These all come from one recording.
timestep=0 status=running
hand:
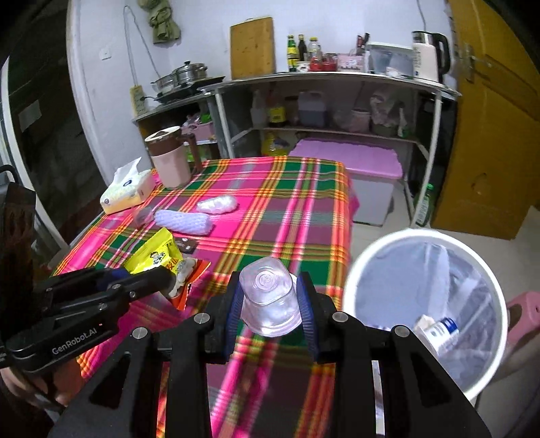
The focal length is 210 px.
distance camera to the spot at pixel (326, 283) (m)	0.22
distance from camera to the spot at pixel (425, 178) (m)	0.74
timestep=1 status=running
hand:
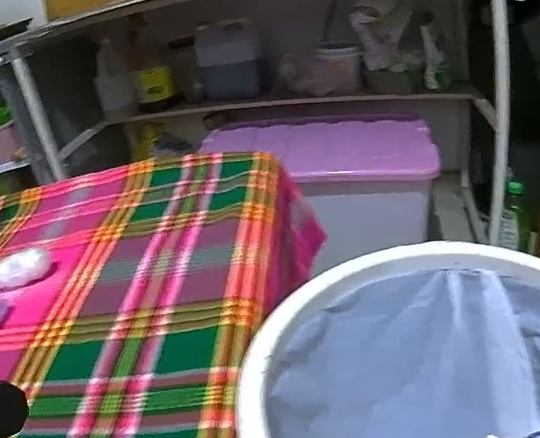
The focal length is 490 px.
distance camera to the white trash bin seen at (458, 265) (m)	0.32
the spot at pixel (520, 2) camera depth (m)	1.05
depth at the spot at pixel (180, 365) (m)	0.26
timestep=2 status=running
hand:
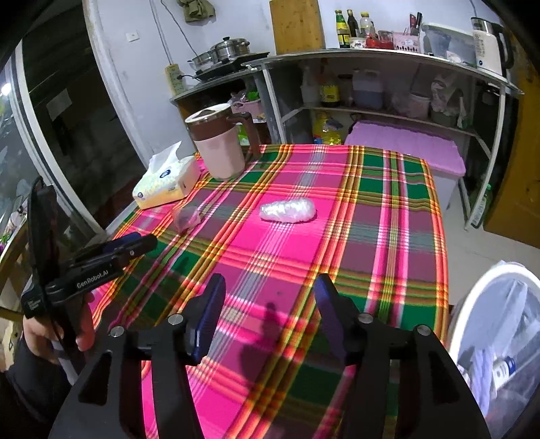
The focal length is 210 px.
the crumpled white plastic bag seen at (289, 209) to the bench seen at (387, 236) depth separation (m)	0.04
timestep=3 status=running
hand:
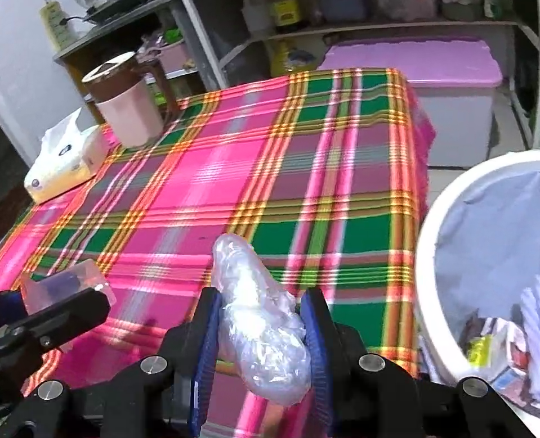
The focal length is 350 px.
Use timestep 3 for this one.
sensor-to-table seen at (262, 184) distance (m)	0.34
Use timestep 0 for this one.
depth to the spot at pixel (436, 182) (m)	0.81
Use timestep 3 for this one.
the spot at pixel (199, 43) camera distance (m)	1.00
